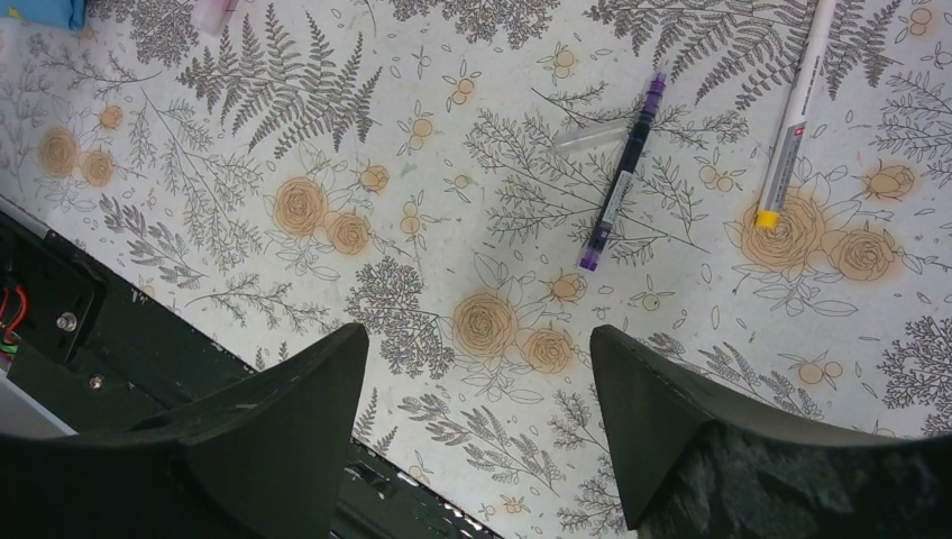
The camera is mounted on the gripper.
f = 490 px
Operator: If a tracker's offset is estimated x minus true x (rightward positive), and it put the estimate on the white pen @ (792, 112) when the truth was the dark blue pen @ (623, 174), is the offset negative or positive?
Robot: positive
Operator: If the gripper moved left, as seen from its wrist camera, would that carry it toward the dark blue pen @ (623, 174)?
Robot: no
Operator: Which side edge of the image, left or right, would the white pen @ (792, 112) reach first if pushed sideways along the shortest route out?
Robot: right
